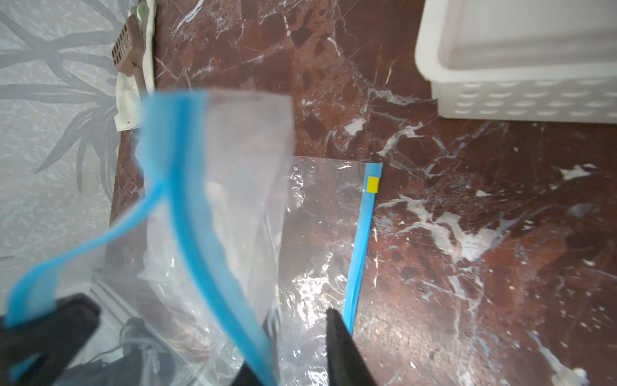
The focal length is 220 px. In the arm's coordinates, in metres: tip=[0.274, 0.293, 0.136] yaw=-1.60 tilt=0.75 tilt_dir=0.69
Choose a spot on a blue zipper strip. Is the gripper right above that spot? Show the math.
Blue zipper strip: at (373, 168)
Where the gripper would land: (373, 261)
Offset right in the picture ≈ 0.003 m
Offset up in the picture ≈ 0.081 m
Picture right, in the arm's axes = (cos(yaw), sin(yaw)) = (cos(-1.60), sin(-1.60)) = (-0.029, -1.000)
Picture up, in the arm's axes = (-sin(yaw), cos(yaw)) = (1.000, -0.029)
Move = offset right × picture right + offset up × picture up = 0.003 × (-0.029, -1.000) + 0.081 × (1.000, -0.029) = (0.081, -0.005) m
New position = tip + move = (0.274, 0.293) + (0.081, -0.005) = (0.355, 0.288) m
Length of the move = √(0.081² + (-0.005)²) = 0.081 m
Lined up (within 0.02 m)? 0.081 ≥ 0.02, so no
